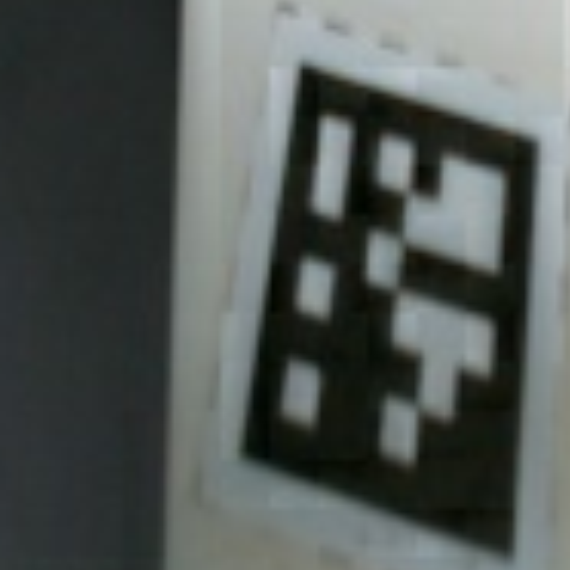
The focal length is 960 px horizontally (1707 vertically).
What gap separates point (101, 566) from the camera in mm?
193

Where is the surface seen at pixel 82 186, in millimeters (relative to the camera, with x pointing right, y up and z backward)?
(-36, 10, -175)

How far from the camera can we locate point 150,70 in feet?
0.556

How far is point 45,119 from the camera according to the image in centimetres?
17.2

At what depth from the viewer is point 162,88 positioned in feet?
0.559

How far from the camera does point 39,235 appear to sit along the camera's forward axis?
0.177 metres

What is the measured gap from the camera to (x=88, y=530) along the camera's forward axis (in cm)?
19.2

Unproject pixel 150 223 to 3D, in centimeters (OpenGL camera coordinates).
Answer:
(-2.4, 0.6, -17.6)

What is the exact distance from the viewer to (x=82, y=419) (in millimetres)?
186

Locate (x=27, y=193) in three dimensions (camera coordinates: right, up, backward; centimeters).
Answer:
(-4.6, 0.9, -17.5)

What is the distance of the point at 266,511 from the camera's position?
0.074 meters

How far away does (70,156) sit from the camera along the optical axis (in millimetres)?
174
